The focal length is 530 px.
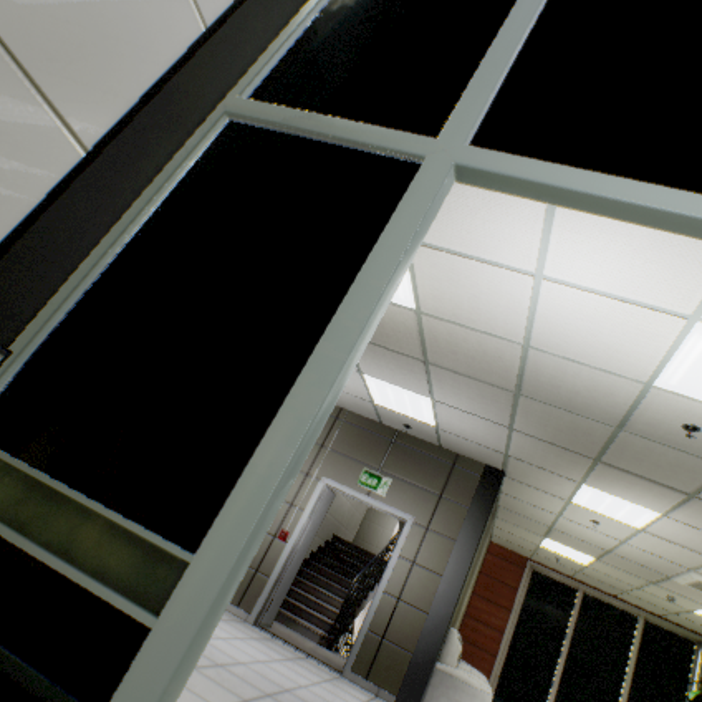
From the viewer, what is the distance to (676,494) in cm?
550

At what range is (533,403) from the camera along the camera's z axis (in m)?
5.24

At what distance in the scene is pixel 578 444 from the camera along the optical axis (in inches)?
220

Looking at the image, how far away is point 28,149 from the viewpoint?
46.7 inches

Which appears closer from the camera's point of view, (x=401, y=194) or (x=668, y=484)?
(x=401, y=194)

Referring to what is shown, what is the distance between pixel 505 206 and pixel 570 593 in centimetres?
1201

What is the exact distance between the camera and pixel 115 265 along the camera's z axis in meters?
1.36

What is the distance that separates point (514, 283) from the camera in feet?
12.3

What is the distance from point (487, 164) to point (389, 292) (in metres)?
0.41

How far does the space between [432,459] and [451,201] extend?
17.5 feet

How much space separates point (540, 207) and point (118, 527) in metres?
2.77

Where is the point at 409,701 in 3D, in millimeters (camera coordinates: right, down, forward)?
(759, 4313, 6551)

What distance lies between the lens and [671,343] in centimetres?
345

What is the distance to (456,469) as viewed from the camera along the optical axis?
7802mm

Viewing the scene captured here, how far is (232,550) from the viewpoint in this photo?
936 mm

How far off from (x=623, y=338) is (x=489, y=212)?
1.41 m

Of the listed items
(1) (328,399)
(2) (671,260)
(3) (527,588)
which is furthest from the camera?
(3) (527,588)

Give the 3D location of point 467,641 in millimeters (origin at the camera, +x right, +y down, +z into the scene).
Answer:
(2738, 6664, 12056)

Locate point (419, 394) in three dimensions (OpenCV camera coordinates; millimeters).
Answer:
(890, 542, 6570)

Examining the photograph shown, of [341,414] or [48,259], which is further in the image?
[341,414]

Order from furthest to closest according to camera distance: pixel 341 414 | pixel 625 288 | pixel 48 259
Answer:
1. pixel 341 414
2. pixel 625 288
3. pixel 48 259

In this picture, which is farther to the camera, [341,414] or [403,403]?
[341,414]

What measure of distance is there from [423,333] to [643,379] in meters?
1.99
